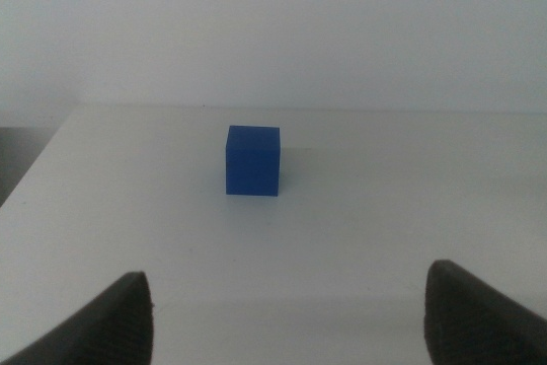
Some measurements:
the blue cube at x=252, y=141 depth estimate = 42.4 cm
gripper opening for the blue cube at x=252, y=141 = 4.8 cm
